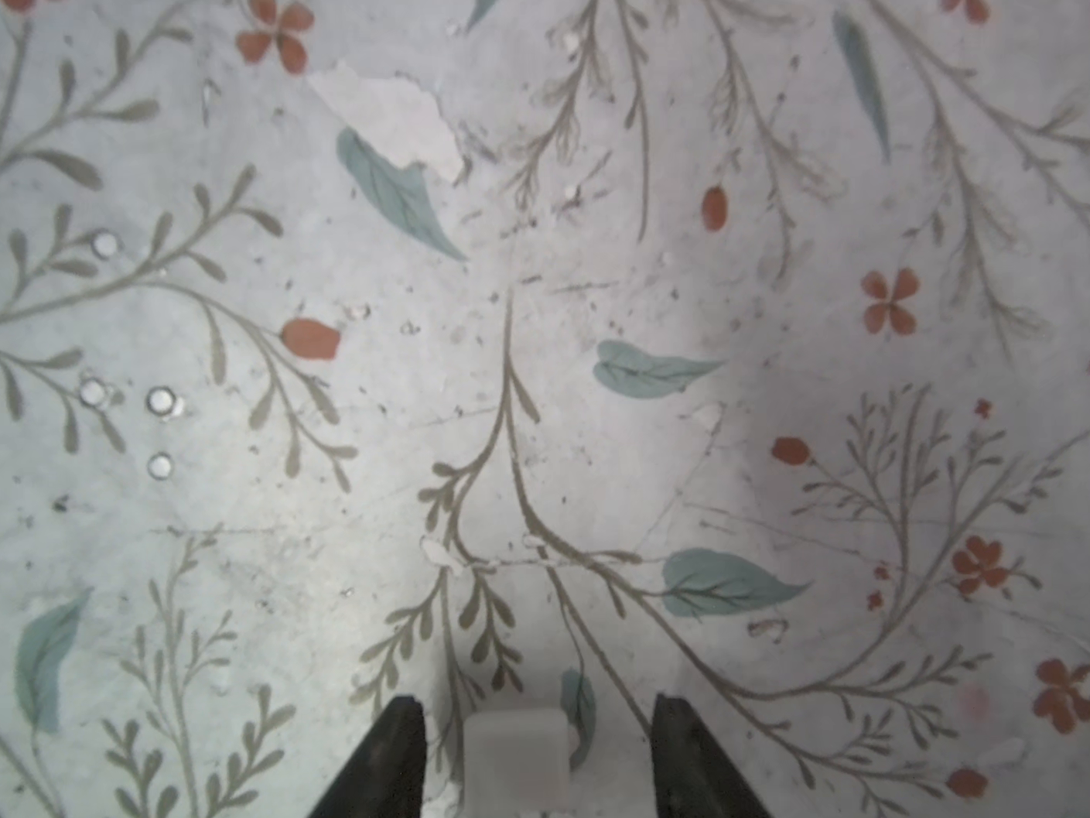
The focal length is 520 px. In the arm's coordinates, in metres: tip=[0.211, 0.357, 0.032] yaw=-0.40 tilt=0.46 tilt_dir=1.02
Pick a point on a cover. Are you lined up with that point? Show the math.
Cover: at (519, 757)
Where the gripper would land: (535, 693)
Error right in the picture ≈ -0.003 m
Error up in the picture ≈ -0.013 m
Picture right, in the arm's axes = (cos(yaw), sin(yaw)) = (cos(-0.40), sin(-0.40)) = (0.921, -0.389)
Picture up, in the arm's axes = (-sin(yaw), cos(yaw)) = (0.389, 0.921)
Move = error right × picture right + error up × picture up = -0.003 × (0.921, -0.389) + (-0.013) × (0.389, 0.921) = (-0.008, -0.011) m
Target = tip + move = (0.211, 0.357) + (-0.008, -0.011) = (0.203, 0.346) m
Distance to move = √((-0.008)² + (-0.011)²) = 0.014 m
Lined up (within 0.02 m)? 0.014 < 0.02, so yes
